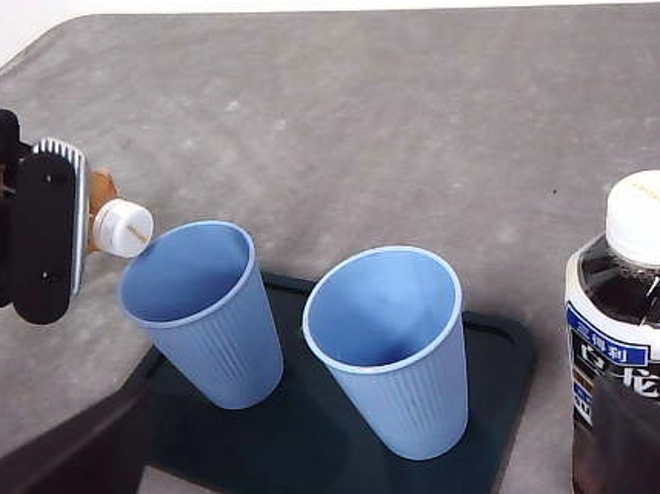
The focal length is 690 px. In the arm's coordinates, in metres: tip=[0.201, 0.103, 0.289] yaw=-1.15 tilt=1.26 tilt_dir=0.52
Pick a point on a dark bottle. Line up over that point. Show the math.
Dark bottle: pixel (653, 345)
Going straight down, the gripper lands: below the image
Offset right in the image ≈ 0.069 m
Offset up in the image ≈ 0.082 m
Image right, in the arm's axes = (cos(yaw), sin(yaw)) = (cos(-1.15), sin(-1.15)) = (0.408, -0.913)
Image up, in the arm's axes = (-sin(yaw), cos(yaw)) = (0.913, 0.408)
Move = offset right × image right + offset up × image up = 0.069 × (0.408, -0.913) + 0.082 × (0.913, 0.408) = (0.103, -0.030) m
Target = tip + move = (0.201, 0.103) + (0.103, -0.030) = (0.304, 0.073) m
Length of the move = √(0.103² + (-0.030)²) = 0.107 m
Already lined up (within 0.02 m)? 0.107 ≥ 0.02, so no
